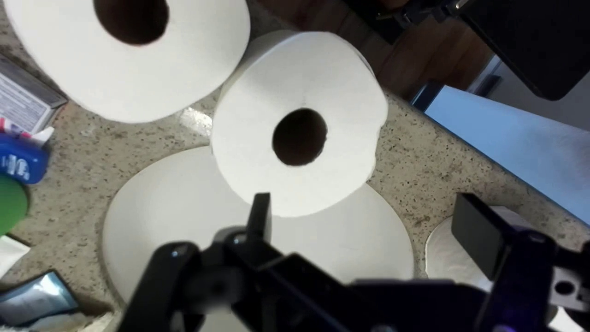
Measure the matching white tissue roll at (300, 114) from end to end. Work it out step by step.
Real size ≈ 14.0 cm
Edges: (275, 215), (321, 32)
Size in pixels = √((321 − 275)² + (215 − 32)²) = 189 px
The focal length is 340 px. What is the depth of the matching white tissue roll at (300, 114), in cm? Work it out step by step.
Depth = focal length × real size / size in pixels = 340 × 14.0 / 189 = 25.2 cm
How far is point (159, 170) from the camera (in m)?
0.367
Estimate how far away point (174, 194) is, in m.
0.404
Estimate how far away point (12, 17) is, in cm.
19.2
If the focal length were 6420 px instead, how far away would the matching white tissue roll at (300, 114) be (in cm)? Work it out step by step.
Depth = focal length × real size / size in pixels = 6420 × 14.0 / 189 = 475.6 cm
